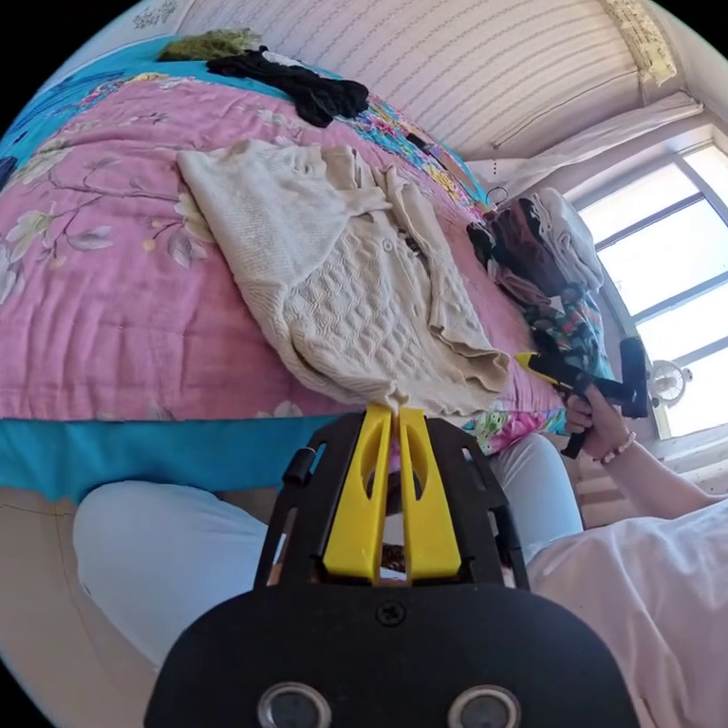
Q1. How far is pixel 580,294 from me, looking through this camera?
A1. About 611 mm

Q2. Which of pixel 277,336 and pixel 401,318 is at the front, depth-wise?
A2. Pixel 277,336

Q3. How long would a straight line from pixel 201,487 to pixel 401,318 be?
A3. About 286 mm

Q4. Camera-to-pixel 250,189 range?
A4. About 264 mm

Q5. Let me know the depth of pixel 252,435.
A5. About 217 mm

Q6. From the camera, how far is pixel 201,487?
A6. About 204 mm

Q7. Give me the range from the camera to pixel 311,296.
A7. About 258 mm

